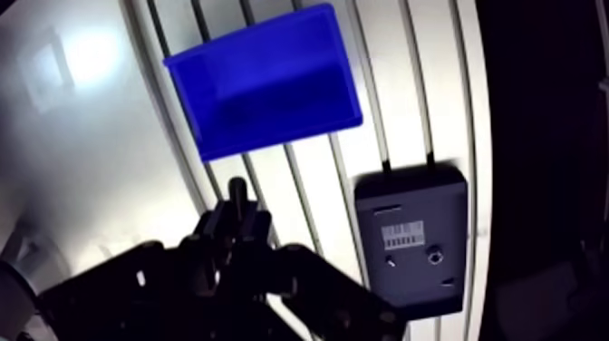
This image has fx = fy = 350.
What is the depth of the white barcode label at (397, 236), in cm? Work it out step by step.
Real span ≈ 4.9 cm
Endpoints: (383, 239), (423, 232)
Apparent span = √((423 − 383)² + (239 − 232)²) = 41 px
Distance from the camera = focal length × real span / apparent span = 350 × 4.9 / 41 = 41.8 cm
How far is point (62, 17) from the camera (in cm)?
31.3
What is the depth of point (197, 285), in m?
0.122
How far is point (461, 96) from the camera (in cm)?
32.6
